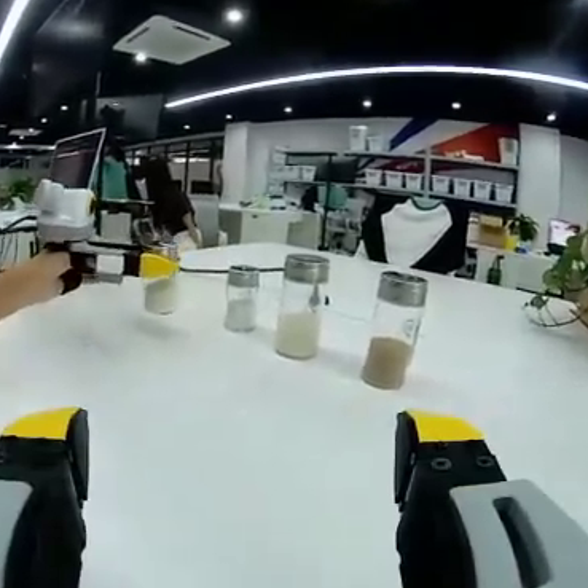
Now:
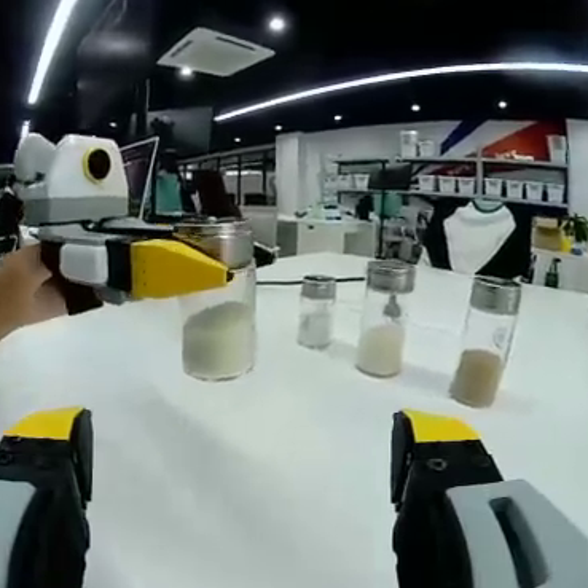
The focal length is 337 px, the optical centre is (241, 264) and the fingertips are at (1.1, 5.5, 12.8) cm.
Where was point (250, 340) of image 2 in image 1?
[178, 322]
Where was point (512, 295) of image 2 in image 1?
[417, 290]
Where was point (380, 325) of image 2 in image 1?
[296, 312]
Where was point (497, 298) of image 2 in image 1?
[403, 292]
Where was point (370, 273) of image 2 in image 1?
[287, 265]
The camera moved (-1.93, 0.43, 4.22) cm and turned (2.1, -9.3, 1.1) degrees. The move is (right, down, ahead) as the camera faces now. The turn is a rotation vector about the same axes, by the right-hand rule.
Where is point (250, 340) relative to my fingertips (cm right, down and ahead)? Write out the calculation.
In image 1: (178, 322)
Lens distortion: too large to triangulate
Depth by eye ≈ 18.5 cm
Right of the camera = (x - centre x) · depth / focal length = (250 - 241) · 18.5 / 337 = 0.5 cm
Down from the camera = (y - centre y) · depth / focal length = (340 - 264) · 18.5 / 337 = 4.2 cm
Offset = (right, down, depth) - fingertips = (0.5, 4.2, 18.5) - (1.1, 5.5, 12.8) = (-0.6, -1.3, 5.7) cm
Would closing now pinch that exact spot? no
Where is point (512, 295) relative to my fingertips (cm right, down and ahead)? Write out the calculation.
In image 1: (417, 290)
Lens distortion: too large to triangulate
Depth by eye ≈ 22.9 cm
Right of the camera ≈ 24.3 cm
Down from the camera ≈ 2.8 cm
Offset = (right, down, depth) - fingertips = (24.3, 2.8, 22.9) - (1.1, 5.5, 12.8) = (23.2, -2.7, 10.1) cm
Would closing now pinch that exact spot? no
